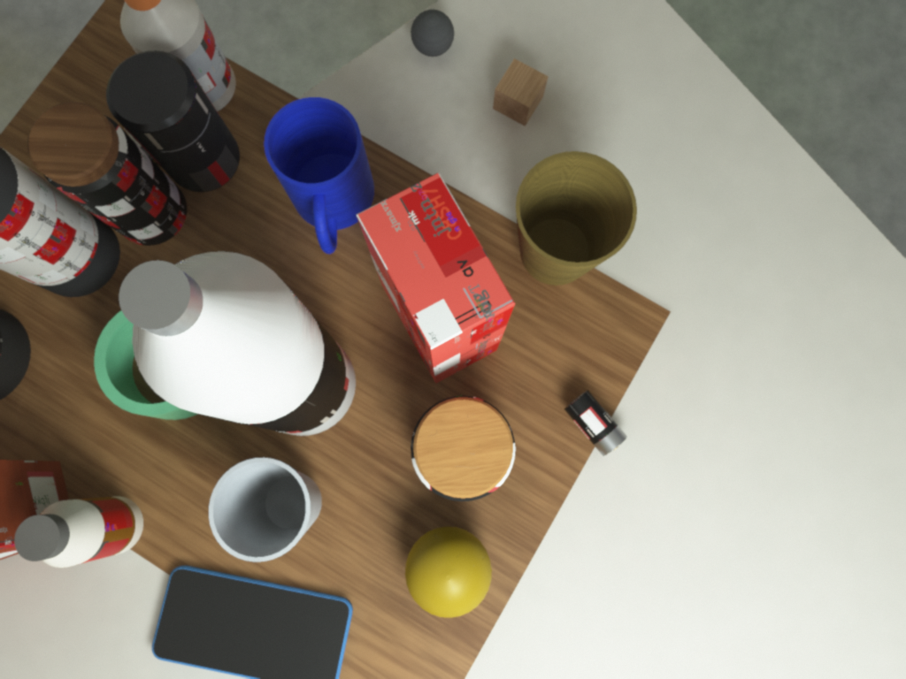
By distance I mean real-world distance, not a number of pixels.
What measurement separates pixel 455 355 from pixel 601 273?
184 mm

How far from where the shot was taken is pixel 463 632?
0.567 metres

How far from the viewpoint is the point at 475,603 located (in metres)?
0.524

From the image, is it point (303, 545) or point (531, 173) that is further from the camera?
point (303, 545)

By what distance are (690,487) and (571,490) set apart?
10.0 centimetres

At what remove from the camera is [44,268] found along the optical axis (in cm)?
54.2

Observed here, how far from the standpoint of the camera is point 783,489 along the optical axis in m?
0.590

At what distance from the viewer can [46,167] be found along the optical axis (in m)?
0.484

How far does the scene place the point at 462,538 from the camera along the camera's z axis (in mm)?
530

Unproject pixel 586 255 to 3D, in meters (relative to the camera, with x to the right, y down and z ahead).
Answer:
(0.117, -0.074, 0.621)

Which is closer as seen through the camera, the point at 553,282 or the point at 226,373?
the point at 226,373

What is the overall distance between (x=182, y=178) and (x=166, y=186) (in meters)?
0.024

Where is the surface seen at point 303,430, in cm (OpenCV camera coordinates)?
(-11.5, 7.0, 54.1)

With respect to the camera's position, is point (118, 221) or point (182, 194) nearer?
point (118, 221)

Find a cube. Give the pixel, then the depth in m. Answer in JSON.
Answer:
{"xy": [519, 92], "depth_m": 0.618}

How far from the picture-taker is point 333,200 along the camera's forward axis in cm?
56.4

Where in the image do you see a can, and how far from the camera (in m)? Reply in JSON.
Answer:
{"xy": [172, 119], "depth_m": 0.517}

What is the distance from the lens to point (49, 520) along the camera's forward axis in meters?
0.473

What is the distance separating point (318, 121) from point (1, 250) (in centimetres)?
25.2
